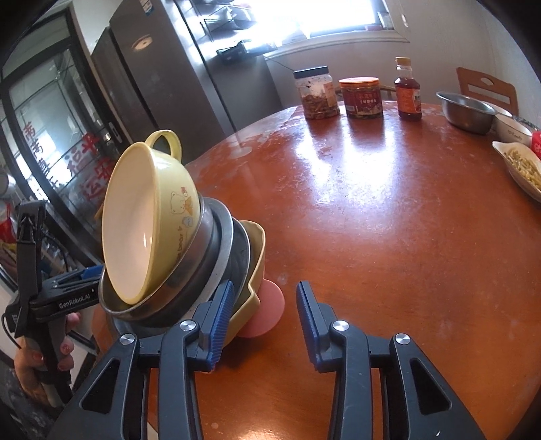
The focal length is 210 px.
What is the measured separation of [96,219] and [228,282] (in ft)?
3.870

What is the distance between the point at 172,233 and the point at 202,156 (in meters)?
0.488

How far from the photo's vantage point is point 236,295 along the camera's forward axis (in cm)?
12.4

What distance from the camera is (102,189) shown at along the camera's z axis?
47.20 inches

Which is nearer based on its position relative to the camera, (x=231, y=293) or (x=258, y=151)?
(x=231, y=293)

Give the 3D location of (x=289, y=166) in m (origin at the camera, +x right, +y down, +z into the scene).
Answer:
(0.038, -0.107, 0.330)

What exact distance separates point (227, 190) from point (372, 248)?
24.6 centimetres

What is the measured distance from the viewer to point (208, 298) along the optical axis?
0.376 feet

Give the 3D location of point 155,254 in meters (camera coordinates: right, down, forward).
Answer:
(-0.060, 0.012, 0.099)

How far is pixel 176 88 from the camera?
29.34 inches

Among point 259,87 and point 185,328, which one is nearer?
point 185,328

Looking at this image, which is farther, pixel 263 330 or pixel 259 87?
pixel 259 87

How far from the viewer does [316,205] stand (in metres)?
0.241

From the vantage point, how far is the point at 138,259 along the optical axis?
146 mm

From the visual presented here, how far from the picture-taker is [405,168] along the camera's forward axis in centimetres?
23.6

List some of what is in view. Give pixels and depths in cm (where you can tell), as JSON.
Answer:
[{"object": "steel bowl", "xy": [465, 110]}, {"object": "round wooden table", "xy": [388, 210], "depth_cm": 19.9}, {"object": "sauce bottle", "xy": [407, 90], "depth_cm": 29.0}, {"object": "pink plate", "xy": [265, 312], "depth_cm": 16.7}, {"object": "refrigerator", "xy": [162, 68], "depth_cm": 66.8}, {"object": "yellow dish", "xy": [255, 250]}]

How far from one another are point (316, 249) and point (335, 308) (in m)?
0.064

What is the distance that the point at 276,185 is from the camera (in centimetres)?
30.0
